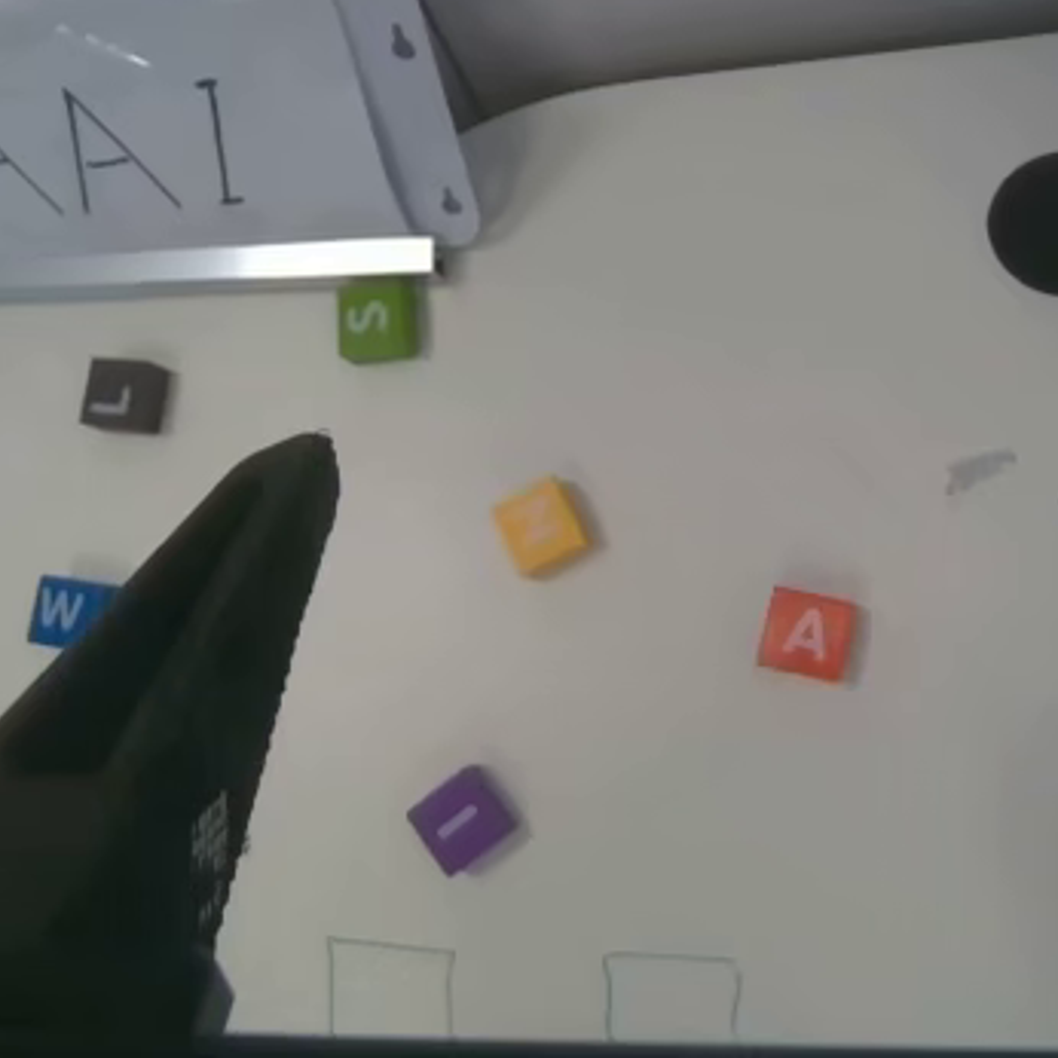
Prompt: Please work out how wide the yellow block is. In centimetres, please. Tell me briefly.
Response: The yellow block: about 2.9cm.

